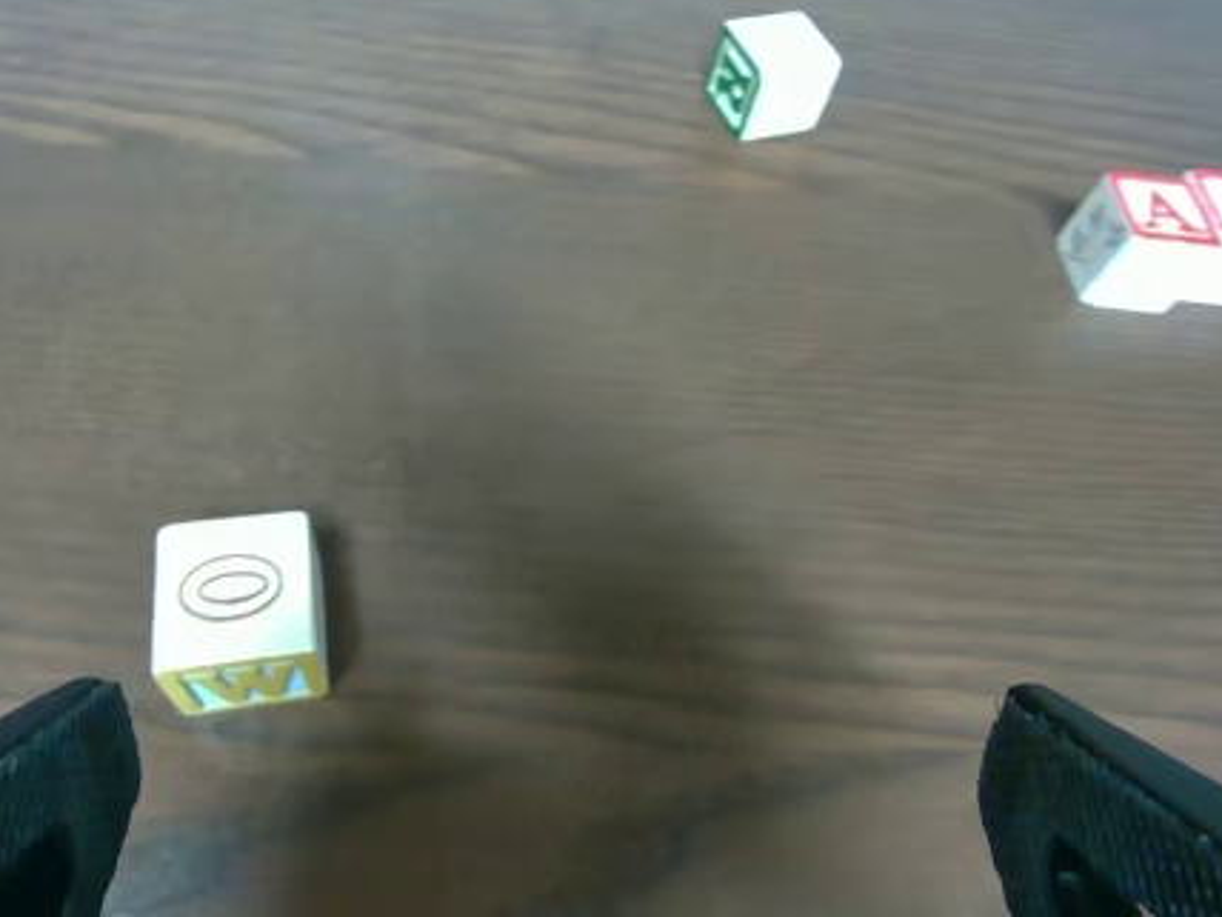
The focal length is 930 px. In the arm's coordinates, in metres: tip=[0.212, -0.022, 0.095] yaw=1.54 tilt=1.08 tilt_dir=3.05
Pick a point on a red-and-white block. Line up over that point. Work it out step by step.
Red-and-white block: pixel (1146, 255)
Spot straight below the gripper: (479, 890)
Gap right in the picture ≈ 0.190 m
Gap up in the picture ≈ 0.172 m
Picture right, in the arm's axes = (cos(yaw), sin(yaw)) = (cos(1.54), sin(1.54)) = (0.031, 1.000)
Picture up, in the arm's axes = (-sin(yaw), cos(yaw)) = (-1.000, 0.031)
Move = gap right · picture right + gap up · picture up = 0.190 · (0.031, 1.000) + 0.172 · (-1.000, 0.031) = (-0.166, 0.195) m
Target = tip + move = (0.212, -0.022) + (-0.166, 0.195) = (0.046, 0.173) m
Distance to move = √((-0.166)² + 0.195²) = 0.256 m
Lined up to begin with (within 0.02 m)? 0.256 ≥ 0.02, so no
